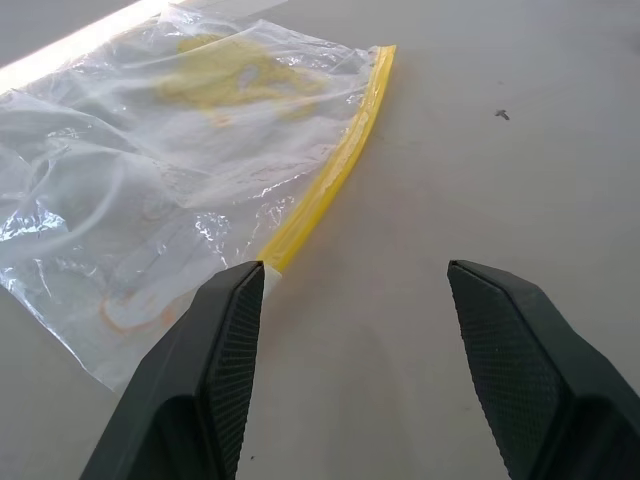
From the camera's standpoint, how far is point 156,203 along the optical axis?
0.162 metres

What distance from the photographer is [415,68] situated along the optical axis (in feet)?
0.749

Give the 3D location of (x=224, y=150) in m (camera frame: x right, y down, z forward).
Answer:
(-0.045, -0.043, 0.186)

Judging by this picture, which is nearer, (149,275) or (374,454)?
(374,454)

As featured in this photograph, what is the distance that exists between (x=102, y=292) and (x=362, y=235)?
100mm

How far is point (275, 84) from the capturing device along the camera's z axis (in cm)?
21.8

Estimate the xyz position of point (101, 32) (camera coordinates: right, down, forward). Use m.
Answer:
(-0.144, -0.138, 0.257)

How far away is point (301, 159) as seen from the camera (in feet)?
0.590

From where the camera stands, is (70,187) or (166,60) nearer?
(70,187)

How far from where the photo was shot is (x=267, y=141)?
0.621 ft

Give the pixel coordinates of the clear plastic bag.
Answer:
(180, 150)

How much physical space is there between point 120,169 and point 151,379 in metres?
0.136

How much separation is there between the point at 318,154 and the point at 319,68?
7.5cm

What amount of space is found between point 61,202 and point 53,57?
13.4cm

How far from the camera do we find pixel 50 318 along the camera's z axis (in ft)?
0.437

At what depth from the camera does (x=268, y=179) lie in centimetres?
17.1

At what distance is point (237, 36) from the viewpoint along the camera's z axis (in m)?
0.250

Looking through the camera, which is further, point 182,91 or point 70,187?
point 182,91
